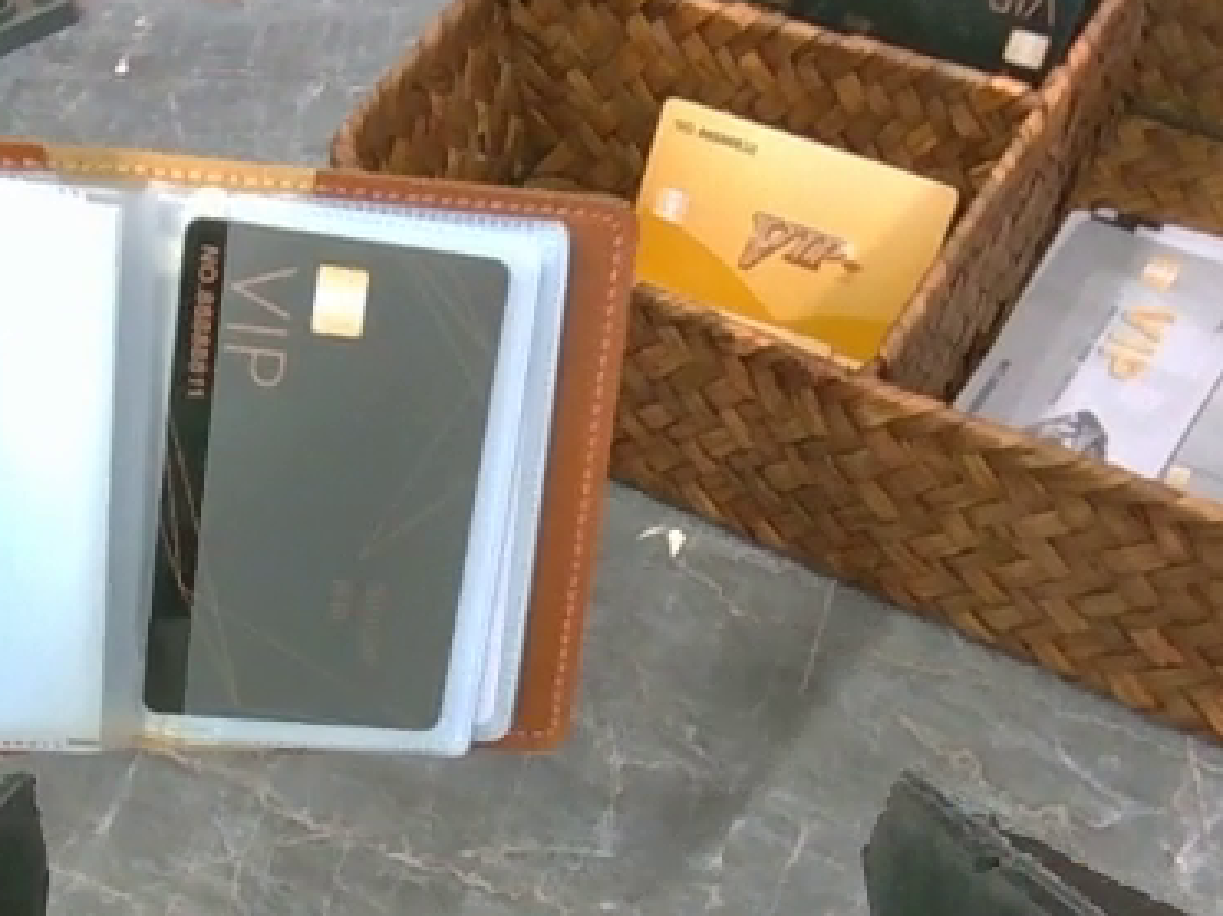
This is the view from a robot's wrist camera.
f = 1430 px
Is the thin card at (x=337, y=331) less than 2 centimeters wide from edge to edge? (Y/N) N.
If we moved the thin card at (x=337, y=331) instead of the camera, which way sideways would it need to go to be horizontally centred in the photo? right
